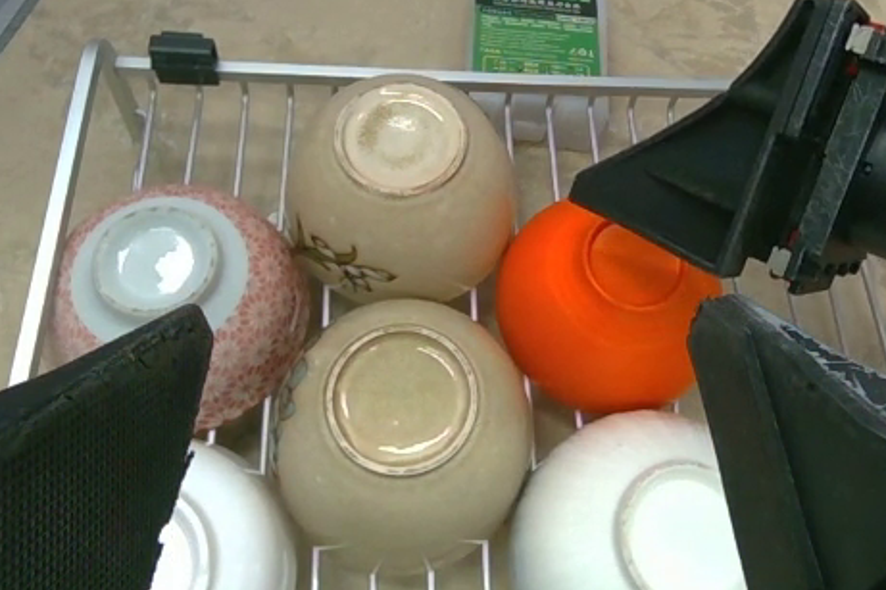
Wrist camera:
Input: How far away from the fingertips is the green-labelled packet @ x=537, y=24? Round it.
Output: Roughly 36 centimetres
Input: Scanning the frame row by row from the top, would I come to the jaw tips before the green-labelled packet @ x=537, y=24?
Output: No
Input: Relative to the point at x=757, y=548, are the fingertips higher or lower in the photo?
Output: Higher
